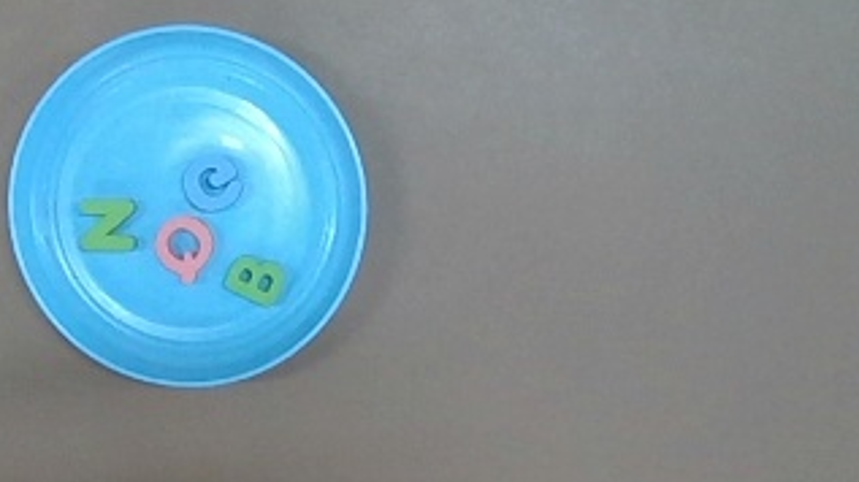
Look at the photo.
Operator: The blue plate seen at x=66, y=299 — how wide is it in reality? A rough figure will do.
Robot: about 20 cm
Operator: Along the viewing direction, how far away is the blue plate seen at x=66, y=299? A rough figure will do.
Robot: about 60 cm
